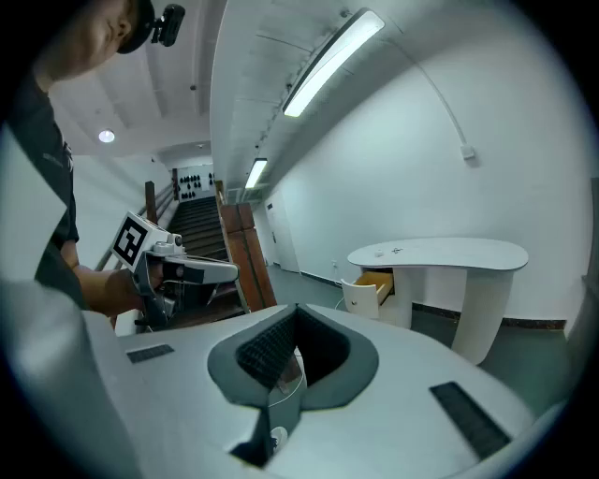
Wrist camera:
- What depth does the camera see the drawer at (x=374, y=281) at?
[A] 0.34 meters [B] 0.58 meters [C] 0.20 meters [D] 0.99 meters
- D
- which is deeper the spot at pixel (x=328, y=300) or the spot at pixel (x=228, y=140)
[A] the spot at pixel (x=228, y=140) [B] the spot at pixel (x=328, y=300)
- B
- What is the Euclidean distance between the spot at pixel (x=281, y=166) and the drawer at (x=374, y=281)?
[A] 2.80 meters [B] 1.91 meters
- A
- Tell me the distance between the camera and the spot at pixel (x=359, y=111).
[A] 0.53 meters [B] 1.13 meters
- B
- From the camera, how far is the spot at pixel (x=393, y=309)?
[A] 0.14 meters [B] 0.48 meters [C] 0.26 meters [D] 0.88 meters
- D
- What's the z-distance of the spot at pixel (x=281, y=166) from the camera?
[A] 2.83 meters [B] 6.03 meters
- A
